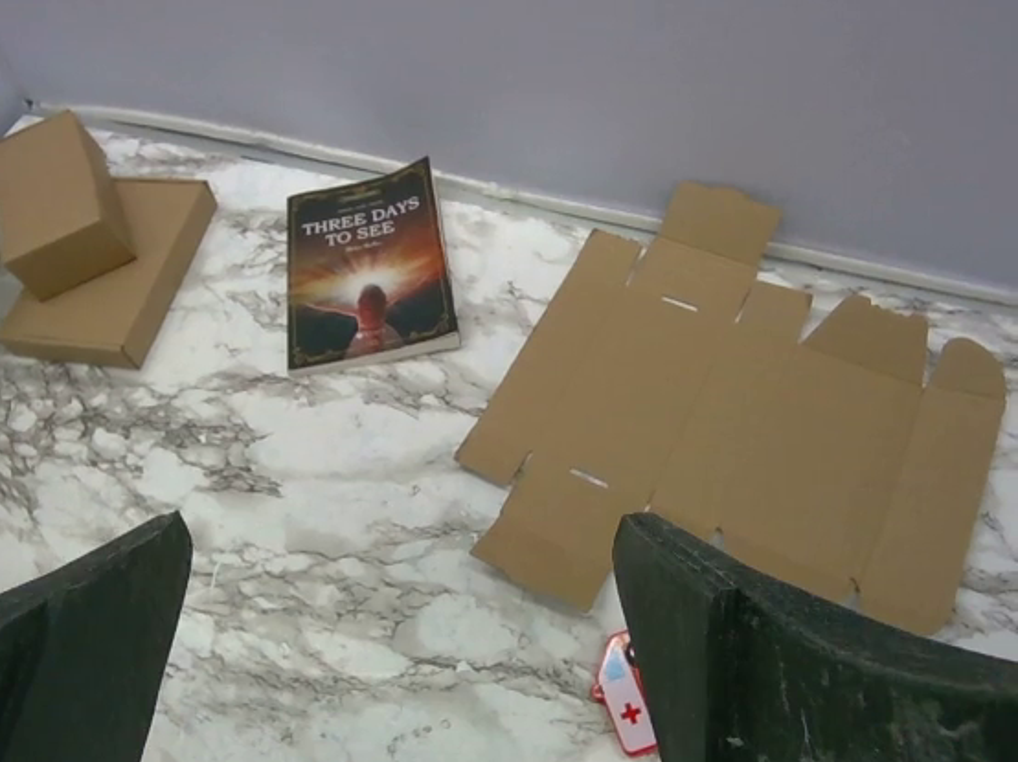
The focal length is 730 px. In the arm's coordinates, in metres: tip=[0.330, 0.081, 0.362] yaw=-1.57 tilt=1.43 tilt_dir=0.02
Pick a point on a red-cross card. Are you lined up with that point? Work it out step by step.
Red-cross card: at (620, 685)
Where the gripper would land if lowered vertically: (496, 755)
Gap right in the picture ~ 0.078 m
Gap up in the picture ~ 0.034 m
Picture right, in the arm's axes = (cos(yaw), sin(yaw)) = (cos(-1.57), sin(-1.57)) = (0.001, -1.000)
Picture up, in the arm's axes = (-sin(yaw), cos(yaw)) = (1.000, 0.001)
Move = gap right * picture right + gap up * picture up = 0.078 * (0.001, -1.000) + 0.034 * (1.000, 0.001) = (0.034, -0.078) m
Goal = tip + move = (0.330, 0.081) + (0.034, -0.078) = (0.364, 0.003) m
Distance to move = sqrt(0.034**2 + (-0.078)**2) = 0.085 m
Lined up (within 0.02 m)? 0.085 >= 0.02, so no
